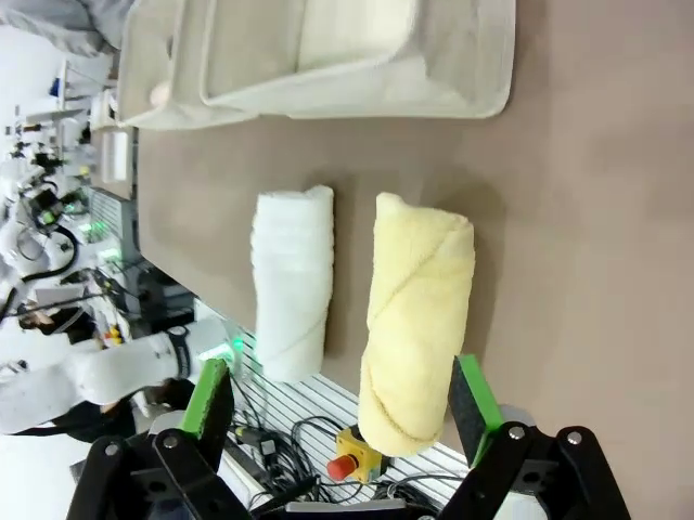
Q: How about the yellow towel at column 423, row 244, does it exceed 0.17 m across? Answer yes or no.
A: No.
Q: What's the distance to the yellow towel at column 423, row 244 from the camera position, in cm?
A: 27.1 cm.
